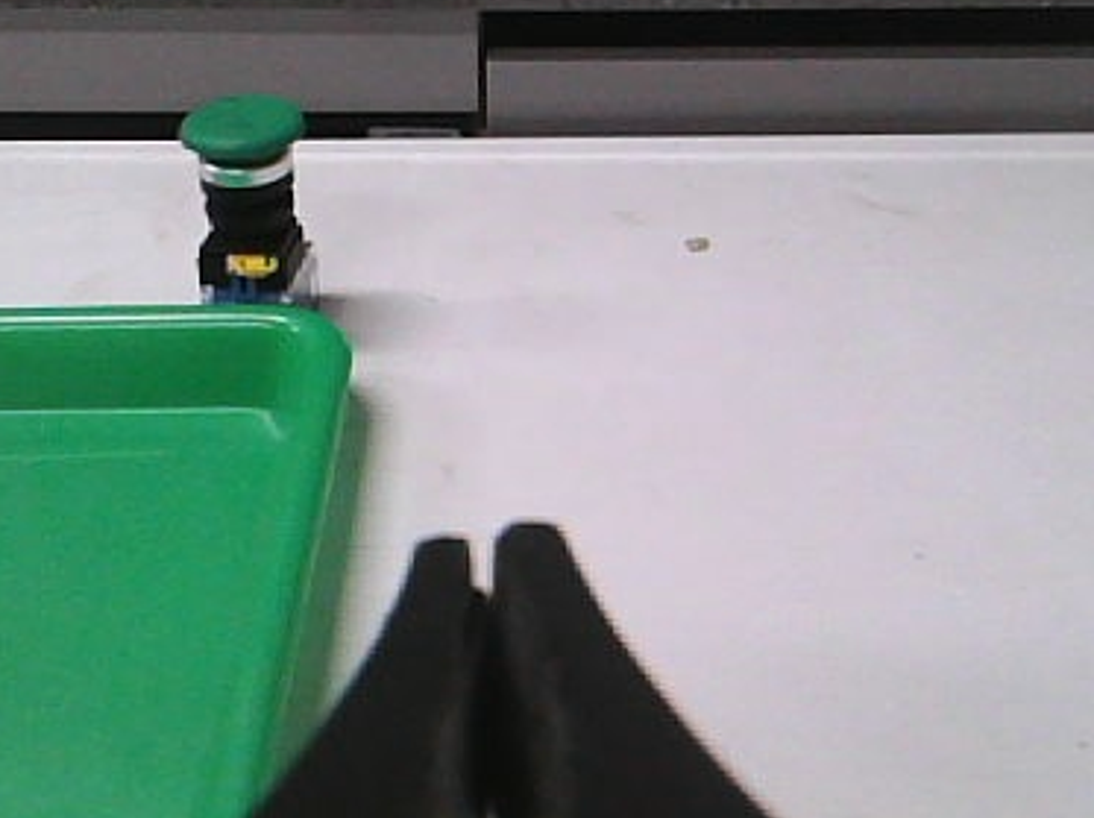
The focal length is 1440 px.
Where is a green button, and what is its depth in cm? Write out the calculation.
Position in the image: (236, 127)
Edges: (180, 130), (303, 130)
Span in pixels = 303 - 180 = 123 px
Actual span ~ 3.7 cm
Distance = focal length * actual span / span in pixels = 1440 * 3.7 / 123 = 43.3 cm
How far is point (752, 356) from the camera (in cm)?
46.0
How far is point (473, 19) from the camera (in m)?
0.59
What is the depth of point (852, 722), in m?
0.33
